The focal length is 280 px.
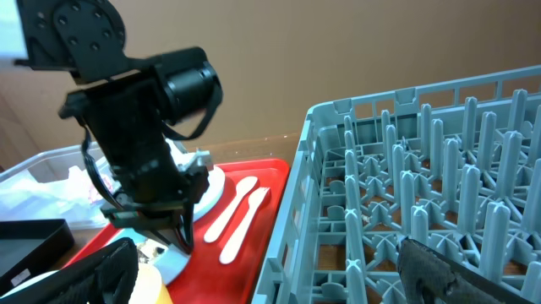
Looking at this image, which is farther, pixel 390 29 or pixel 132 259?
pixel 390 29

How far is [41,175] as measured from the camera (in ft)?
2.221

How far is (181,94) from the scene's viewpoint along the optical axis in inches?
9.78

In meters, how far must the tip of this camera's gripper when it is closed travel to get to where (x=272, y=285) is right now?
0.115

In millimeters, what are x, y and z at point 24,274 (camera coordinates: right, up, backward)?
(-351, -177, -391)

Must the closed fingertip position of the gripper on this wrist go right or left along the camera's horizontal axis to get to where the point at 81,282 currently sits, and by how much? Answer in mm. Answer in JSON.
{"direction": "left", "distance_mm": 46}

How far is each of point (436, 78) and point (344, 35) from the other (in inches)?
7.69

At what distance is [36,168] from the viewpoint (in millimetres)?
668

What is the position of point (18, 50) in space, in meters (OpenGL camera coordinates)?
(-0.167, 0.067, -0.181)

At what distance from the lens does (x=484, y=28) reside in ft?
1.536

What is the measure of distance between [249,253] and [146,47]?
21.00 inches

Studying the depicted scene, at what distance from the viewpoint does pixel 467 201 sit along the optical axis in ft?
0.886

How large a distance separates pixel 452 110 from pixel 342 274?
0.309m

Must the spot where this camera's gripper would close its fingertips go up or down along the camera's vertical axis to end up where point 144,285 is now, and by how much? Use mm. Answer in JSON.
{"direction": "down", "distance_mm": 79}

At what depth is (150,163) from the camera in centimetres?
25.3

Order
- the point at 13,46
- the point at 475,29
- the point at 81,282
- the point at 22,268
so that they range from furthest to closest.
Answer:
the point at 475,29
the point at 22,268
the point at 13,46
the point at 81,282

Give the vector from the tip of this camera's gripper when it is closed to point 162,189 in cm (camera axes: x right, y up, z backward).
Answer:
(-10.1, -0.2, -16.9)

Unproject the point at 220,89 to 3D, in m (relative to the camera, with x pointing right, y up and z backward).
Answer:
(-0.049, 0.062, -0.279)

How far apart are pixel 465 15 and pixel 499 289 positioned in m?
0.562

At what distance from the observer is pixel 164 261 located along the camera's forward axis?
31.2cm

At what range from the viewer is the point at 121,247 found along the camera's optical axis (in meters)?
0.085

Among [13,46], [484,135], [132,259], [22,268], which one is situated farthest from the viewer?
[22,268]

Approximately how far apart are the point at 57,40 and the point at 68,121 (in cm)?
74.3

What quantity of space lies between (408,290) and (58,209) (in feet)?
2.038

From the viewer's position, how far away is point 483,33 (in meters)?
0.472

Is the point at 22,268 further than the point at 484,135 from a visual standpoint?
Yes

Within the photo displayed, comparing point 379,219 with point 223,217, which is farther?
point 223,217
